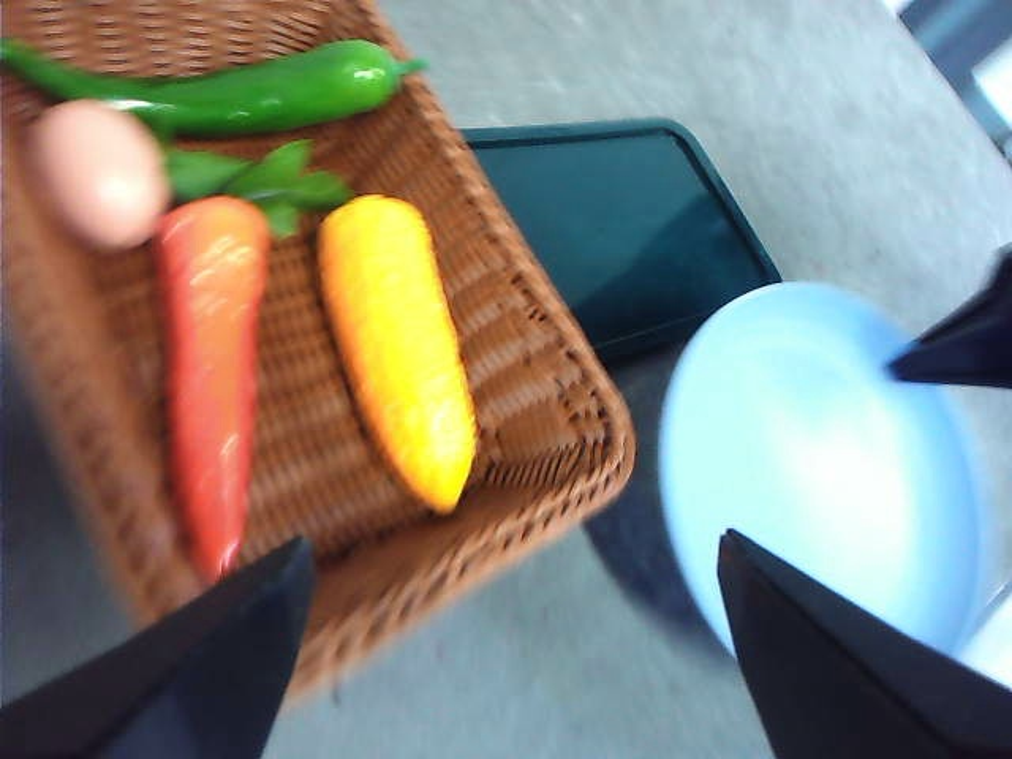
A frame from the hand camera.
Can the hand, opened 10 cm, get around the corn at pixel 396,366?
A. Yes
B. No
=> A
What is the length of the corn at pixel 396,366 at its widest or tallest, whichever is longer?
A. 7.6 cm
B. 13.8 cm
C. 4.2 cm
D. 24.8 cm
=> B
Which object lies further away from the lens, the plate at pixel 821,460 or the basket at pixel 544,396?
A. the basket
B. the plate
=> B
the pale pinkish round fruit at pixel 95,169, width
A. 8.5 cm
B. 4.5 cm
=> B
